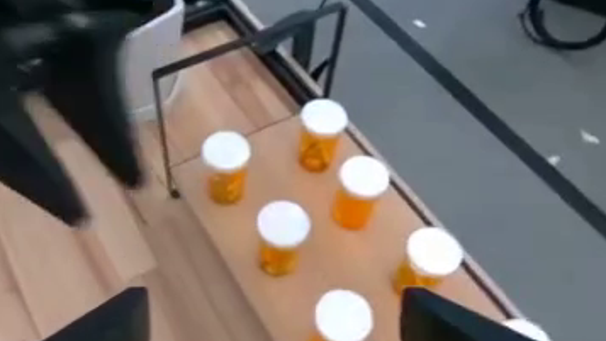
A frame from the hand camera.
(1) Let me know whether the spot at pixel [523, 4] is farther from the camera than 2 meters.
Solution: yep
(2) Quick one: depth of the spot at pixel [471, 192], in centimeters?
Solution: 176.1 centimeters
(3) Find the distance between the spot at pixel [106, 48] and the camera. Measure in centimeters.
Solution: 24.0 centimeters
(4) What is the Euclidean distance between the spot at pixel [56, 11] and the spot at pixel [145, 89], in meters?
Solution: 0.398 meters
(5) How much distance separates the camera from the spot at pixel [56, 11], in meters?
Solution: 0.233 meters
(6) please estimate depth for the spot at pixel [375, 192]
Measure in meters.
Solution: 0.511 meters
